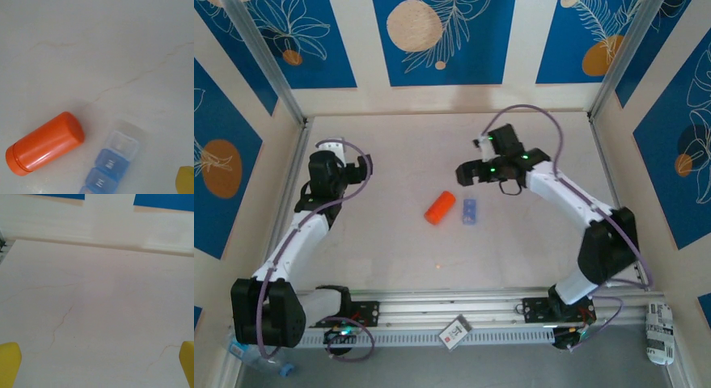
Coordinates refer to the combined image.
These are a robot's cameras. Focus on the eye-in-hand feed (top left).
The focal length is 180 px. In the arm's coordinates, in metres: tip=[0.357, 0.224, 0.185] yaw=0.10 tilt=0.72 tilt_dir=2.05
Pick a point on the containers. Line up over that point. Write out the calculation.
Containers: at (109, 176)
Where the gripper would land: (121, 156)
Gap right in the image ≈ -0.016 m
Gap up in the image ≈ -0.025 m
Image right, in the arm's axes = (cos(yaw), sin(yaw)) = (cos(0.10), sin(0.10)) = (0.995, 0.100)
Image up, in the arm's axes = (-sin(yaw), cos(yaw)) = (-0.100, 0.995)
Move = gap right * image right + gap up * image up = -0.016 * (0.995, 0.100) + (-0.025) * (-0.100, 0.995) = (-0.013, -0.026) m
Target = tip + move = (0.357, 0.224) + (-0.013, -0.026) = (0.344, 0.198) m
Length of the move = sqrt((-0.013)^2 + (-0.026)^2) = 0.029 m
Lined up already (within 0.02 m)? 0.029 >= 0.02, so no
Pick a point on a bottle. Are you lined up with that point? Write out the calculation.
Bottle: at (45, 142)
Where the gripper would land: (121, 156)
Gap right in the image ≈ -0.095 m
Gap up in the image ≈ 0.018 m
Image right, in the arm's axes = (cos(yaw), sin(yaw)) = (cos(0.10), sin(0.10)) = (0.995, 0.100)
Image up, in the arm's axes = (-sin(yaw), cos(yaw)) = (-0.100, 0.995)
Move = gap right * image right + gap up * image up = -0.095 * (0.995, 0.100) + 0.018 * (-0.100, 0.995) = (-0.096, 0.008) m
Target = tip + move = (0.357, 0.224) + (-0.096, 0.008) = (0.261, 0.232) m
Length of the move = sqrt((-0.096)^2 + 0.008^2) = 0.096 m
Lined up (within 0.02 m)? 0.096 >= 0.02, so no
